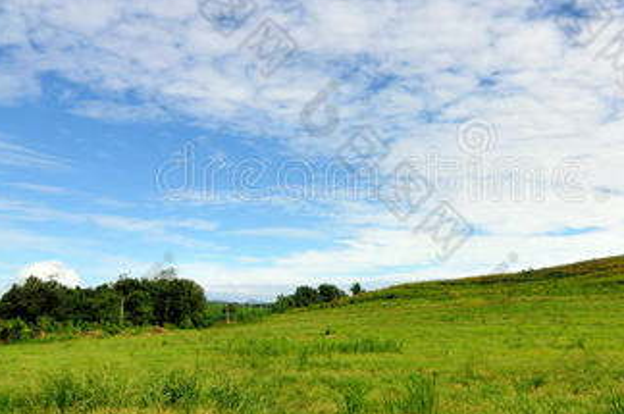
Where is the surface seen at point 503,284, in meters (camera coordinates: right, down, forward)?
(20.05, 8.05, 59.60)

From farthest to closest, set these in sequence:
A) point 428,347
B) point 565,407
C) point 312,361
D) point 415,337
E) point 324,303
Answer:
point 324,303
point 415,337
point 428,347
point 312,361
point 565,407

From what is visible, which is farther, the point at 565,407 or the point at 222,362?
the point at 222,362

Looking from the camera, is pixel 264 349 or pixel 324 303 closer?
pixel 264 349

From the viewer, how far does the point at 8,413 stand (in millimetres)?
10107

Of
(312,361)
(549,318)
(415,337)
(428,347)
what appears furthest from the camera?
(549,318)

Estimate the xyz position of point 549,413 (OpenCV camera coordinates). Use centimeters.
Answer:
(383, 329, 925)

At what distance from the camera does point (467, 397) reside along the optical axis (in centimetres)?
1102

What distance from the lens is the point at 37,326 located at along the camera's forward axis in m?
42.1

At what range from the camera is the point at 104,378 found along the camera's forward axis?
11487mm

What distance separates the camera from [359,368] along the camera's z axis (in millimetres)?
15975

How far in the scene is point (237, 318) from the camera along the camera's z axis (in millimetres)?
60065

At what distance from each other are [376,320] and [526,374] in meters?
28.2

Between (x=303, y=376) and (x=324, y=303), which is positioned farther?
(x=324, y=303)

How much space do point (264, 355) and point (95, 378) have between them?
8385 millimetres

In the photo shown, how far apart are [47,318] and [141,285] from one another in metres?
13.2

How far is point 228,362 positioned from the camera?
59.0ft

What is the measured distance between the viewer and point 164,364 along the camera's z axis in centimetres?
1862

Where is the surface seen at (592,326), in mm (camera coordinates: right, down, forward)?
(14435, 6170, 29103)

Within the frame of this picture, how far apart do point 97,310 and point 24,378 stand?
34660mm

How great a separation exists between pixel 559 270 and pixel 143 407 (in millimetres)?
58008

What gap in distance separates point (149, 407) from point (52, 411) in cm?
167

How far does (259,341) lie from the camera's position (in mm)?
23514
